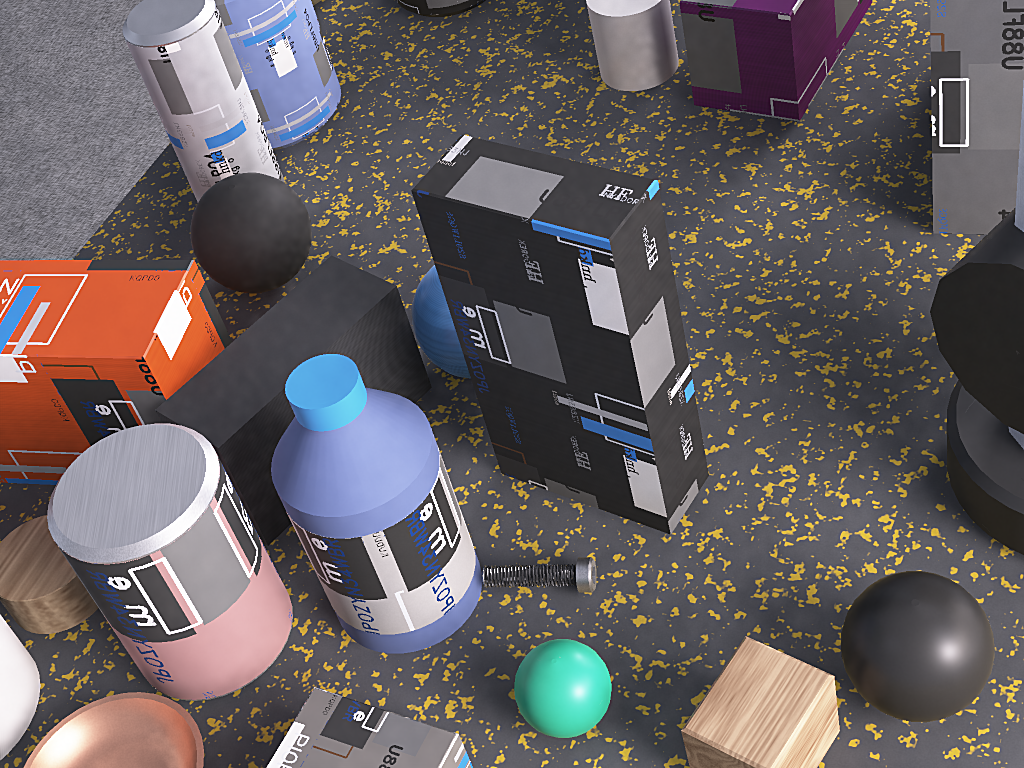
The physical width of the ball near 562,688 comes out to 0.038 metres.
The distance between the lens and the ball near 562,688 is 0.623 metres.
